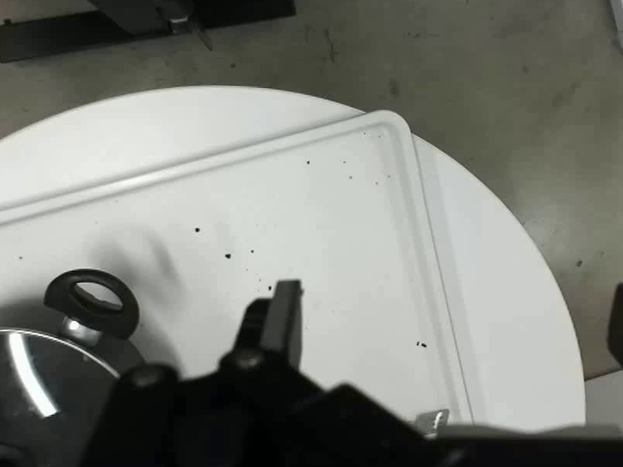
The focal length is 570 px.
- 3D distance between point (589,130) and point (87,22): 1.21 meters
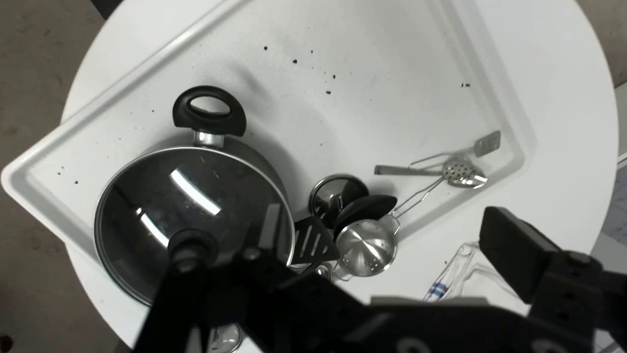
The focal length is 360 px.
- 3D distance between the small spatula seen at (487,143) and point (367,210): 0.21 meters
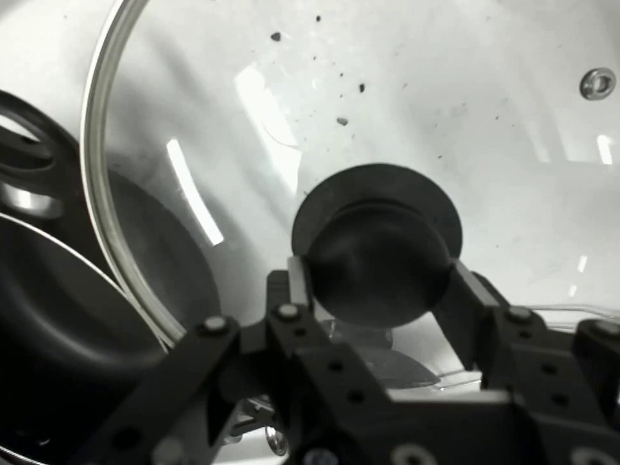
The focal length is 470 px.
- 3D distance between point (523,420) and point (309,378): 0.04 meters
